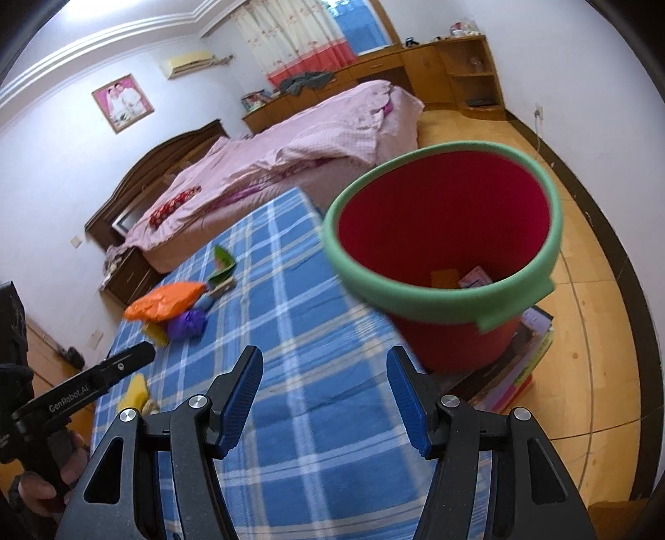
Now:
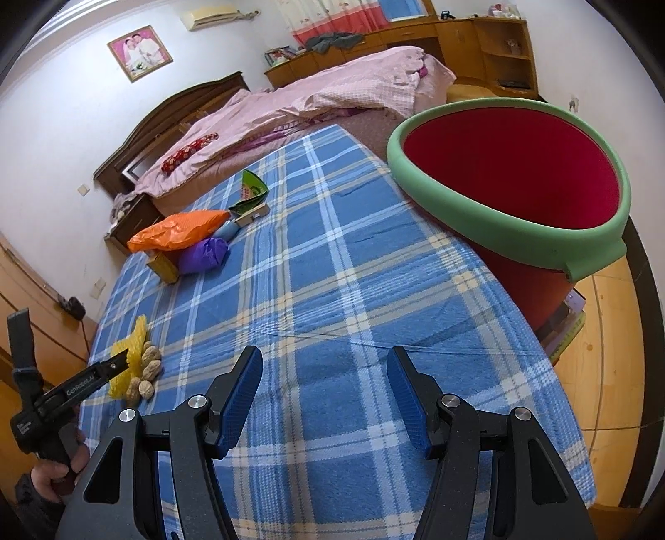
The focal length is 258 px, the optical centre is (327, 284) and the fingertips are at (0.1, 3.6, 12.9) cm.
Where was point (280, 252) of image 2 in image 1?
[244, 324]
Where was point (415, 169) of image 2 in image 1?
[340, 251]
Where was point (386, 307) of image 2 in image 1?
[314, 370]
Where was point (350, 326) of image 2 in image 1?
[289, 385]
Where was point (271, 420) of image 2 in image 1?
[238, 453]
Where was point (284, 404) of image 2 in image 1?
[246, 442]
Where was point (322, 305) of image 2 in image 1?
[271, 368]
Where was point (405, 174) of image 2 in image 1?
[332, 256]
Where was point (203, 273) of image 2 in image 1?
[187, 340]
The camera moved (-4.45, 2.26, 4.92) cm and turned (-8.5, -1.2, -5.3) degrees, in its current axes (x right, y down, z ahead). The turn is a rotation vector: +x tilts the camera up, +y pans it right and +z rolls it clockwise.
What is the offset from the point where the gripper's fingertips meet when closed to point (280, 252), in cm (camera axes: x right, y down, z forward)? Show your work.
In image 1: (244, 324)
Lens distortion: too large to triangulate
Depth by eye ≈ 21.7 cm
Right of the camera = (x - centre x) · depth / focal length = (280 - 327) · 21.7 / 258 = -4.0 cm
Down from the camera = (y - centre y) · depth / focal length = (252 - 284) · 21.7 / 258 = -2.7 cm
From the fingertips = (right, down, depth) - fingertips = (-4.0, -2.7, 21.7) - (0.1, 3.6, 12.9) = (-4.1, -6.3, 8.8) cm
Would closing now pinch that exact spot? no
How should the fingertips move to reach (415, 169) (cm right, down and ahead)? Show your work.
In image 1: (340, 251)
Lens distortion: too large to triangulate
Depth by eye ≈ 16.1 cm
Right of the camera ≈ 6.3 cm
Down from the camera ≈ -8.1 cm
From the fingertips = (right, down, depth) - fingertips = (6.3, -8.1, 16.1) - (0.1, 3.6, 12.9) = (6.2, -11.7, 3.2) cm
Would closing now pinch that exact spot? no
